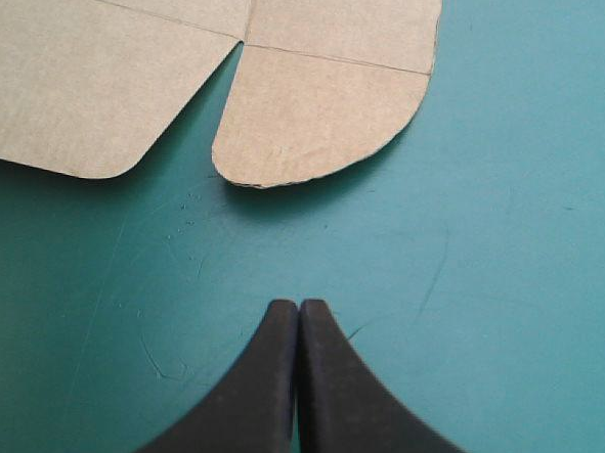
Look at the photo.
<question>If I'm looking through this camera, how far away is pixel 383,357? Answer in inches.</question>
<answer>8.8 in</answer>
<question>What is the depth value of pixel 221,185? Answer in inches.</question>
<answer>9.8 in</answer>
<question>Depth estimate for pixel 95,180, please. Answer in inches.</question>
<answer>9.7 in</answer>
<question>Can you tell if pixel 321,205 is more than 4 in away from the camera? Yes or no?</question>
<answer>yes</answer>
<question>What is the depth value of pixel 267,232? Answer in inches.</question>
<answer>9.5 in</answer>
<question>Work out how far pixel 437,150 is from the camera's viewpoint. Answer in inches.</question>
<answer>10.0 in</answer>
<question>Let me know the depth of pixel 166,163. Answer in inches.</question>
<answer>9.9 in</answer>
